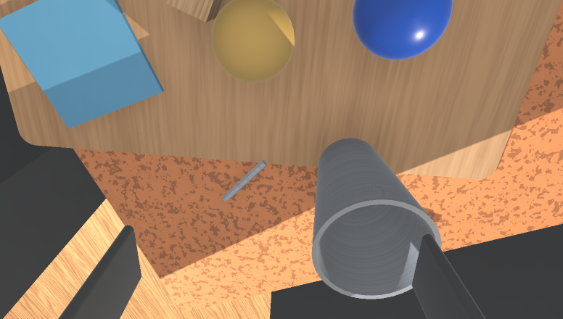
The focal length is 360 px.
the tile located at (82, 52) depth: 25.6 centimetres.
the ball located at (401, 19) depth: 19.3 centimetres.
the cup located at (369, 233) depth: 25.8 centimetres.
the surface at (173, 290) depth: 36.8 centimetres.
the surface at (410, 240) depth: 22.8 centimetres.
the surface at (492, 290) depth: 58.1 centimetres.
